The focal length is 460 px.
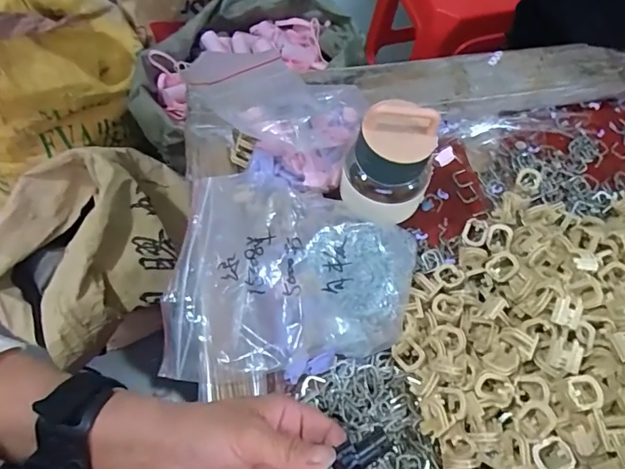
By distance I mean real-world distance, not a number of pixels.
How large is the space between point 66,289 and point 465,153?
20.83 inches

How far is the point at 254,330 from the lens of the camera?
14.42 inches

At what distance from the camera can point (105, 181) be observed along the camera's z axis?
68.3 centimetres

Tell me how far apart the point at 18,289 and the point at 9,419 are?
0.520 m

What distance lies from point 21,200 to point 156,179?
21.2cm

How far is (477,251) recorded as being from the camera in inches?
16.07

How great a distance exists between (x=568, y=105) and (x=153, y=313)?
718 millimetres

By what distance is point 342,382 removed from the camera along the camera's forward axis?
36.6 centimetres

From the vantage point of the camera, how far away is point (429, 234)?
1.418 ft

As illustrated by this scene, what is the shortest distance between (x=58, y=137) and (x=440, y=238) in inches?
28.56

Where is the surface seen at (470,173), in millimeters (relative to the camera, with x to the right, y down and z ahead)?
(164, -63, 464)

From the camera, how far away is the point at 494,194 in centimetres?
45.2

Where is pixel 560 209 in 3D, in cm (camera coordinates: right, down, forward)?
(23.4, -2.4, 42.0)

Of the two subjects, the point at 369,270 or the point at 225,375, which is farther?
the point at 369,270

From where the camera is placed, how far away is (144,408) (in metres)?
0.300

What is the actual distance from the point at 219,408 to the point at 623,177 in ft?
1.464

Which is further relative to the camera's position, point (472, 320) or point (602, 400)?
point (472, 320)

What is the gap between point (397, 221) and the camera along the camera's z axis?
0.417m

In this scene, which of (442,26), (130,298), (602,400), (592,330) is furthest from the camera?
(442,26)

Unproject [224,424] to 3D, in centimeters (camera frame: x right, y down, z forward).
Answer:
(-5.2, 11.3, 28.3)

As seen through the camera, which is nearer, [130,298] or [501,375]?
[501,375]

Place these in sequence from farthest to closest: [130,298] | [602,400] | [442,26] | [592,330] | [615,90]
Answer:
[442,26]
[130,298]
[615,90]
[592,330]
[602,400]

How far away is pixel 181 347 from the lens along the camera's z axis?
1.226 ft
